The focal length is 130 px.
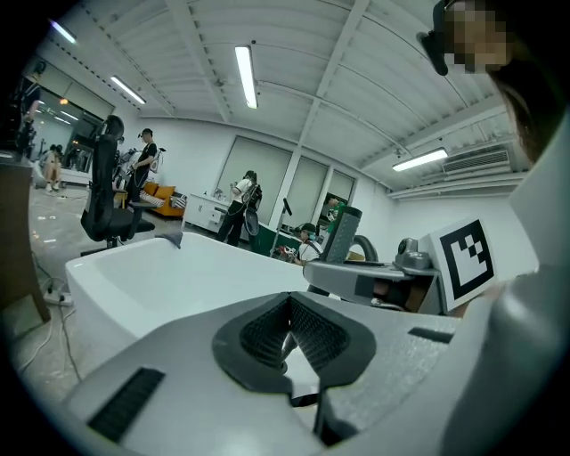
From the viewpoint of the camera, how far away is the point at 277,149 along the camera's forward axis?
3.21 metres

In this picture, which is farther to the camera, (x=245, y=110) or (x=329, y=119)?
(x=245, y=110)

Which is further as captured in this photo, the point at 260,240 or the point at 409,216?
the point at 409,216

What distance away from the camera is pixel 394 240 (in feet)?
10.81

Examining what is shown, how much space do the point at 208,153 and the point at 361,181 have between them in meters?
4.17

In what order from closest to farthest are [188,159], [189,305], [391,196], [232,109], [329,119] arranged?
[189,305]
[329,119]
[232,109]
[188,159]
[391,196]

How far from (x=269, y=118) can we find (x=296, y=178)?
158.4 cm

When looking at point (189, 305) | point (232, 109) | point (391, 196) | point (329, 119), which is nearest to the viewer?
point (189, 305)

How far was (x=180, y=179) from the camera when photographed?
291.4 centimetres

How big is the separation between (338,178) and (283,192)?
1606 mm

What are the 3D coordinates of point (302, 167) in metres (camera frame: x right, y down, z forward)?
(0.417, -1.550, 3.343)

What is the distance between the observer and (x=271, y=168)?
3.25 metres

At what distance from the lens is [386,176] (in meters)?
3.12

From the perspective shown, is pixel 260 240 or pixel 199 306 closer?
pixel 199 306

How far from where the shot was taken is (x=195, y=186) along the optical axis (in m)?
2.99

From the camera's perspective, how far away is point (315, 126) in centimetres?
246.1

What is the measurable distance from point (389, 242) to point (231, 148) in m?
5.19

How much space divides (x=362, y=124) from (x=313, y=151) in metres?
1.50

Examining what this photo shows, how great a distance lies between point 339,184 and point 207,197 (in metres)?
3.29

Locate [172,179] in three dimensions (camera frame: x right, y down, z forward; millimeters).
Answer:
(-3075, -1284, 2879)

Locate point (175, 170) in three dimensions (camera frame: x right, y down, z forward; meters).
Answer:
(-2.978, -1.524, 2.872)

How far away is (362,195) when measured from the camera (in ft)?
11.21

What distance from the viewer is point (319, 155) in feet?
10.71
